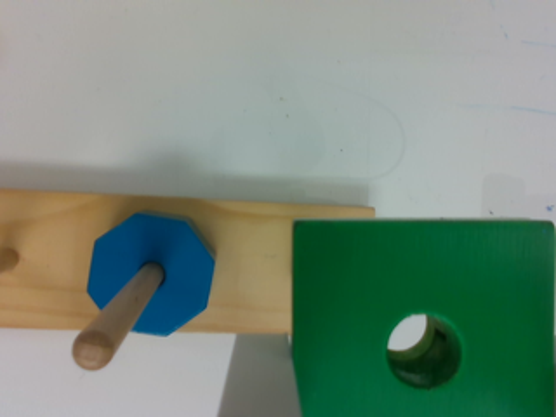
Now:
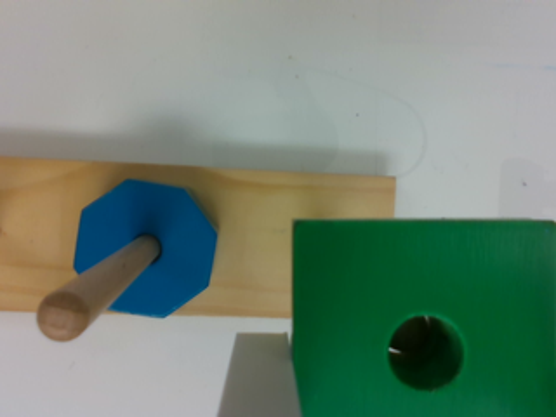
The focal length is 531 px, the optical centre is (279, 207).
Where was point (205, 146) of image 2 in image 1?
[204, 179]
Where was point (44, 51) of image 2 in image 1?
[59, 93]
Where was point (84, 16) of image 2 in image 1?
[95, 62]
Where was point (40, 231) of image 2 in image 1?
[56, 257]
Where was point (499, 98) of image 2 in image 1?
[469, 135]
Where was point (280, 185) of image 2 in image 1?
[271, 215]
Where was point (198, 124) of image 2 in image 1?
[198, 159]
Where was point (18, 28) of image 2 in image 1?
[35, 73]
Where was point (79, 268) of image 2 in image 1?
[93, 294]
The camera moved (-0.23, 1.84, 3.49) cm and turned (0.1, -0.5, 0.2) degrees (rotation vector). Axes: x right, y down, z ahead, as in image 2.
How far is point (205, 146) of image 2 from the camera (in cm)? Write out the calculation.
Same point in image 1: (204, 179)
Lens distortion: small
Without the rotation = (204, 179) rotated by (-0.1, 0.5, -0.2) degrees = (209, 180)
Disparity in y = 180 - 146 = 34 px
Pixels from centre = 180 - 207 = -27 px
Depth = (focal length * move down - pixels from centre * move ahead) / disparity = (531 * 1.84 - (-27) * 3.49) / 34 = (977.04 - (-94.23)) / 34 = 1071.27 / 34 = 31.5 cm
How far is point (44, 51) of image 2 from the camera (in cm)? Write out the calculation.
Same point in image 1: (59, 93)
Lens distortion: small
Without the rotation = (59, 93) rotated by (-0.1, 0.5, -0.2) degrees = (64, 95)
Disparity in y = 95 - 51 = 44 px
Pixels from centre = 95 - 207 = -112 px
Depth = (focal length * move down - pixels from centre * move ahead) / disparity = (531 * 1.84 - (-112) * 3.49) / 44 = (977.04 - (-390.88)) / 44 = 1367.92 / 44 = 31.1 cm
